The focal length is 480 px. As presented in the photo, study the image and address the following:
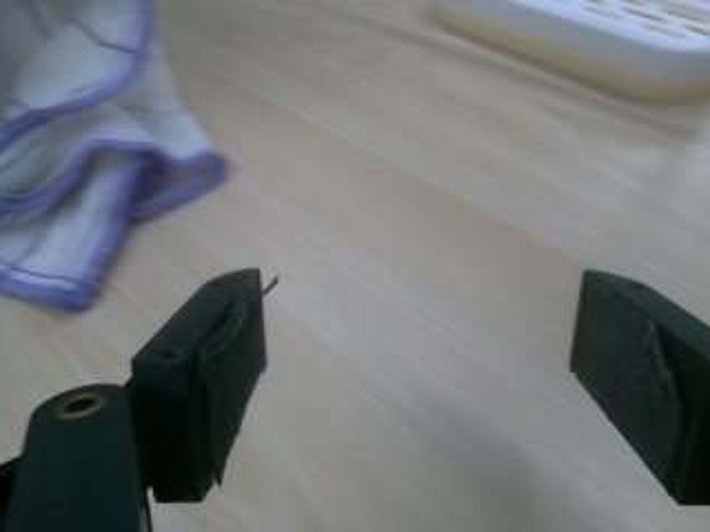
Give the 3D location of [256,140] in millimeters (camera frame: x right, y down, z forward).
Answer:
(-47, -60, 234)

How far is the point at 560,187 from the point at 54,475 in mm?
186

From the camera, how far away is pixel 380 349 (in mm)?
159

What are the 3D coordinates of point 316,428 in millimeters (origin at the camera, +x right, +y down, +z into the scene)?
(-12, 50, 147)

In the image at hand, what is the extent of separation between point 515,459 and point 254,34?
27.4 centimetres

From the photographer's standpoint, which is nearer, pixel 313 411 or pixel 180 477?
pixel 180 477

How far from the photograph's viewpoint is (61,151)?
0.205 m

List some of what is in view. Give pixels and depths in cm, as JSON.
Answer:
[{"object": "rack", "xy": [613, 34], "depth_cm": 20.4}, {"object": "cloth", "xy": [47, 165], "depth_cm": 20.7}]

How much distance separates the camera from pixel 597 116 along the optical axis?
21.0cm

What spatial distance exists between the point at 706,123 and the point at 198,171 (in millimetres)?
222

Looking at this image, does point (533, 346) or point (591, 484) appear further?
point (533, 346)

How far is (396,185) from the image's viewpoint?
0.664ft

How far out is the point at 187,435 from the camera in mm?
66

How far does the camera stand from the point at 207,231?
0.203m

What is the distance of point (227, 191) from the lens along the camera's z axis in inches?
8.46

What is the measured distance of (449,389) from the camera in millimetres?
148

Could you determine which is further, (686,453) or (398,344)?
(398,344)

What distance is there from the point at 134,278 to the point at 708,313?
8.09 inches
